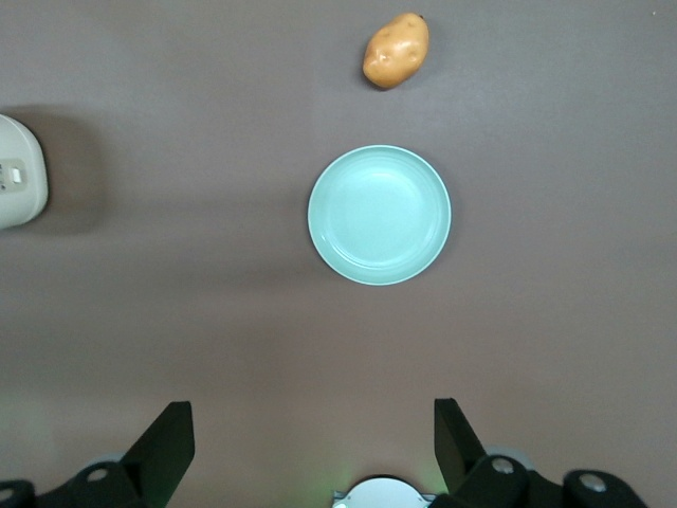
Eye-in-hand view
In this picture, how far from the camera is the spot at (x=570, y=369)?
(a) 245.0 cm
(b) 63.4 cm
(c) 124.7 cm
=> (b)
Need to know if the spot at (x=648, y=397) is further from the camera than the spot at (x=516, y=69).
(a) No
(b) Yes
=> (b)
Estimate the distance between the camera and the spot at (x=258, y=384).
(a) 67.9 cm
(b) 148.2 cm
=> (a)
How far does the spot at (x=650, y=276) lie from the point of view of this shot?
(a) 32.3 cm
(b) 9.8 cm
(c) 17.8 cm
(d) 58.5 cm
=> (d)
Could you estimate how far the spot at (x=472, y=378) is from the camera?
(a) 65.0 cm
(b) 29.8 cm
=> (a)
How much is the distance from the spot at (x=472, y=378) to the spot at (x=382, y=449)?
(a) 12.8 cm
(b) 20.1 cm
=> (b)
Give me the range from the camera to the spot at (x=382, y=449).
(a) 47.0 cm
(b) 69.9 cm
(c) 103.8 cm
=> (b)
